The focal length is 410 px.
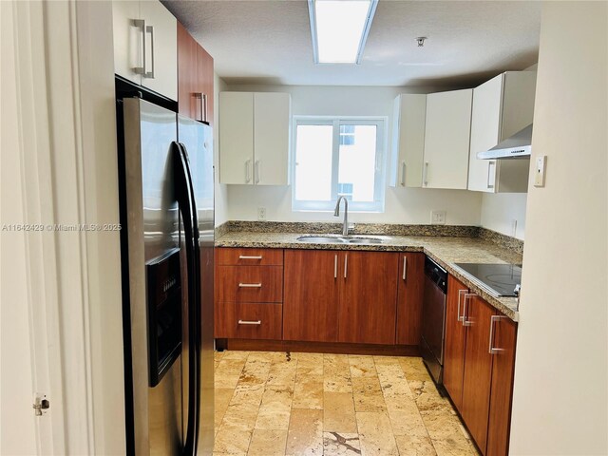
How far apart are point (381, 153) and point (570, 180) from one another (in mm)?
2591

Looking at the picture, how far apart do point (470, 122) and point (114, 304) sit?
9.64 feet

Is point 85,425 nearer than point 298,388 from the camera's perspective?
Yes

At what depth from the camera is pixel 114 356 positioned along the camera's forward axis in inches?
32.7

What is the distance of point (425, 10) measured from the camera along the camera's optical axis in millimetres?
1919

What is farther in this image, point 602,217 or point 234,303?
point 234,303

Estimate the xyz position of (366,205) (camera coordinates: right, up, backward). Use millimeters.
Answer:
(578, 207, -3799)

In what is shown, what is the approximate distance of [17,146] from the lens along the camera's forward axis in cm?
68

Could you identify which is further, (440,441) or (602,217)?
(440,441)

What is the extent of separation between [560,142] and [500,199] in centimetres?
212

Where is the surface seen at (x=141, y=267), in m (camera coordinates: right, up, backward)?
(-0.37, -0.09, -0.92)

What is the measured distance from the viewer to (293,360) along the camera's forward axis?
3.11m

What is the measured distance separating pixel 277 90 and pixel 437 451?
3029 mm

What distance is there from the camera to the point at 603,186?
1035 millimetres

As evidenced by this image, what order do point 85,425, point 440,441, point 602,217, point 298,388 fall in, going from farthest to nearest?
point 298,388
point 440,441
point 602,217
point 85,425

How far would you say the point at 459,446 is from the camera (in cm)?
210

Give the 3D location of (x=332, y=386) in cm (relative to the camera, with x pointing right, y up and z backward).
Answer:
(19, -105, -272)

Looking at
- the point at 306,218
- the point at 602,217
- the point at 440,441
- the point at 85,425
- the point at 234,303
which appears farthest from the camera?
the point at 306,218

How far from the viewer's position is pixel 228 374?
286cm

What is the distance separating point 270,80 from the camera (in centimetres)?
347

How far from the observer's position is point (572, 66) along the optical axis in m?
1.22

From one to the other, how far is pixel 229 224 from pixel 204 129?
2348 mm

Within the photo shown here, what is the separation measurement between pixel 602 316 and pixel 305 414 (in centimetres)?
177
